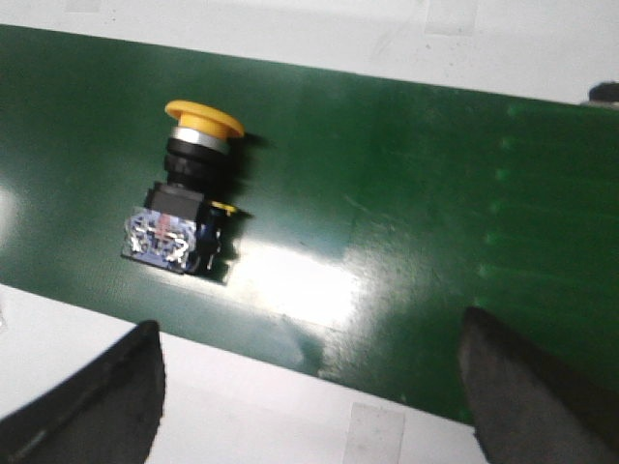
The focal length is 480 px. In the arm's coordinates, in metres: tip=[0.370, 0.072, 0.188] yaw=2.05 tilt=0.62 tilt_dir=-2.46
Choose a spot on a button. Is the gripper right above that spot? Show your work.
Button: at (185, 188)
Where the gripper would land: (352, 346)
Offset right in the picture ≈ -0.070 m
Offset up in the picture ≈ 0.071 m
Picture right, in the arm's axes = (cos(yaw), sin(yaw)) = (cos(2.05), sin(2.05)) = (-0.461, 0.887)
Picture up, in the arm's axes = (-sin(yaw), cos(yaw)) = (-0.887, -0.461)
Move = offset right * picture right + offset up * picture up = -0.070 * (-0.461, 0.887) + 0.071 * (-0.887, -0.461) = (-0.031, -0.095) m
Target = tip + move = (0.370, 0.072) + (-0.031, -0.095) = (0.339, -0.023) m
Distance to move = sqrt((-0.031)^2 + (-0.095)^2) = 0.100 m
Lined up (within 0.02 m)? 0.100 >= 0.02, so no
